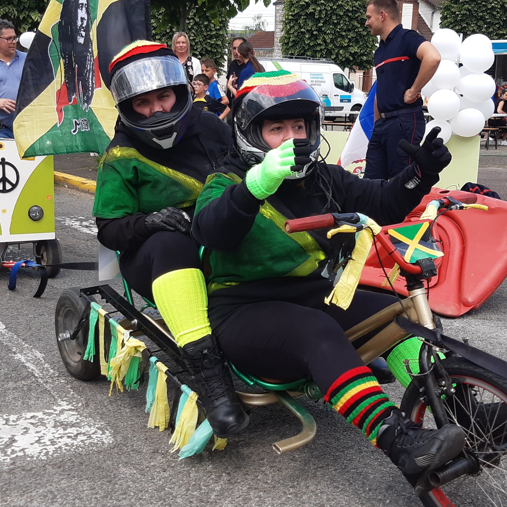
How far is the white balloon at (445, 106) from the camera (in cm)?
725.0
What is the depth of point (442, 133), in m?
7.367
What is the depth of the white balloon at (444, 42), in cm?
792.6
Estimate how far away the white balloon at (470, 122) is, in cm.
732.8
